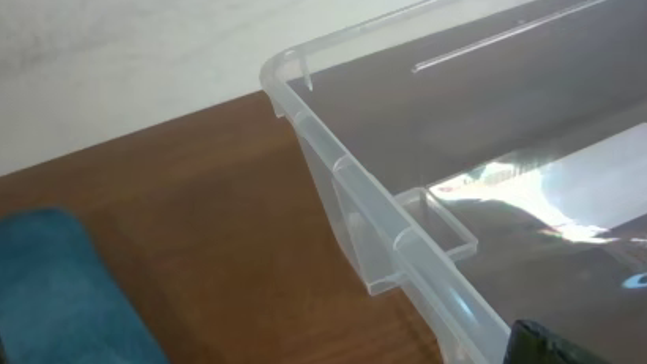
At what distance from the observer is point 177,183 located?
0.480 m

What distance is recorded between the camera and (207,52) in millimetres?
582

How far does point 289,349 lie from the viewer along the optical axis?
299 mm

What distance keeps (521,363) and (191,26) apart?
54.3 centimetres

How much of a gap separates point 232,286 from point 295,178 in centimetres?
12.4

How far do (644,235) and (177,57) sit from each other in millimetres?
470

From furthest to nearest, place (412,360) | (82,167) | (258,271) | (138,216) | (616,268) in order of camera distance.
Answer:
(82,167), (138,216), (258,271), (616,268), (412,360)

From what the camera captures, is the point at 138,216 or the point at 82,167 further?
the point at 82,167

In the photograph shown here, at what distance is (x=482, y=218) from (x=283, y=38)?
1.132 feet

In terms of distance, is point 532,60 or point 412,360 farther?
point 532,60

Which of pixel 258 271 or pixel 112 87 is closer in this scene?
pixel 258 271

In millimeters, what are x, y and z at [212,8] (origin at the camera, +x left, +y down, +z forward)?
(125, -195, 559)

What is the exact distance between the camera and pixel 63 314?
286mm

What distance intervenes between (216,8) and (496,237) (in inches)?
15.39

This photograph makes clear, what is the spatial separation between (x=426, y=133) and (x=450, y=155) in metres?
0.031

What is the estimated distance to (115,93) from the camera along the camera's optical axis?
0.575 metres

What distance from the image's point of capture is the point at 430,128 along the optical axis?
14.31 inches

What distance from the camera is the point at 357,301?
1.046 feet

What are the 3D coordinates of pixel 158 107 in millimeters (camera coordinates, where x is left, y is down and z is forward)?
(200, -90, 599)

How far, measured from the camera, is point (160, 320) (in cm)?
33.8

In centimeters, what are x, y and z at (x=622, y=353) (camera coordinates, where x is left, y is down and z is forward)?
(-14.0, 8.1, 26.2)

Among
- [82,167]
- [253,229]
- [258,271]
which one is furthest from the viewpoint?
[82,167]

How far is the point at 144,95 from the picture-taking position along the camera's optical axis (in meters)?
0.586
